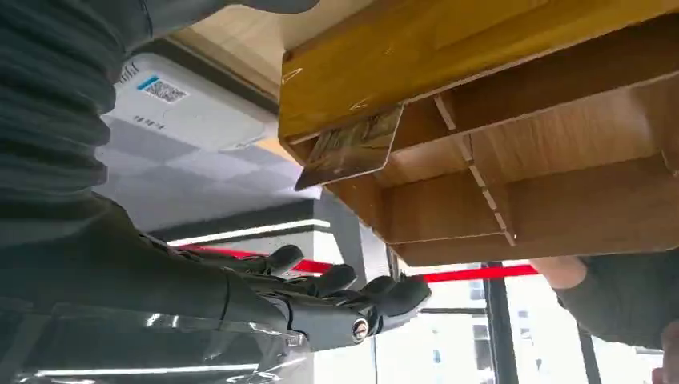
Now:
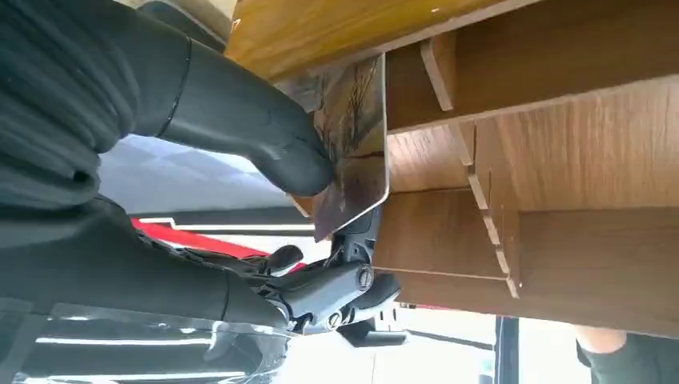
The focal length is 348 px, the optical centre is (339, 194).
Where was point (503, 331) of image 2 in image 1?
[492, 294]
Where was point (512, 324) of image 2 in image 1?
[500, 286]
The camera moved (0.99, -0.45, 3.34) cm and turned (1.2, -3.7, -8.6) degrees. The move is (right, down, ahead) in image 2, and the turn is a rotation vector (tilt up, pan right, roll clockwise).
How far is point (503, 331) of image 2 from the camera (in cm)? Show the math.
Same point in image 1: (492, 294)
Lens distortion: small
Without the rotation = (492, 294) rotated by (-1.2, 3.7, 8.6) degrees = (503, 329)
Parallax in y = 329 - 331 = -2 px, too small to triangulate
Estimated depth ≈ 295.4 cm
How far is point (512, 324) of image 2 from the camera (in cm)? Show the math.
Same point in image 1: (500, 286)
Lens distortion: small
Without the rotation = (500, 286) rotated by (-1.2, 3.7, 8.6) degrees = (512, 323)
Parallax in y = 323 - 324 = -1 px, too small to triangulate
Estimated depth ≈ 295.8 cm
